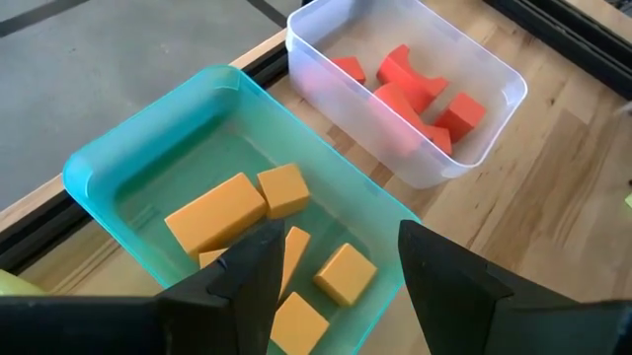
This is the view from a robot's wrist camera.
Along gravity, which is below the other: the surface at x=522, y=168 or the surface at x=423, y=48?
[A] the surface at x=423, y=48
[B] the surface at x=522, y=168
B
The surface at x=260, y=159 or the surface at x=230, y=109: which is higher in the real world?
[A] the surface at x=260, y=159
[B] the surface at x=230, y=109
B
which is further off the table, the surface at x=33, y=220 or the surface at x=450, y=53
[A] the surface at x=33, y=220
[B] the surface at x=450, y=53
B
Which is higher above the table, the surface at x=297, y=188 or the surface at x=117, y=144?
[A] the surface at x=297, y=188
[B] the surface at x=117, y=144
B
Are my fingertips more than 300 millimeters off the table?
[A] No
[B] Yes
A
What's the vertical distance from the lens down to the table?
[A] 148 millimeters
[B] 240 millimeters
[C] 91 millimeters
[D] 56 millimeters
B
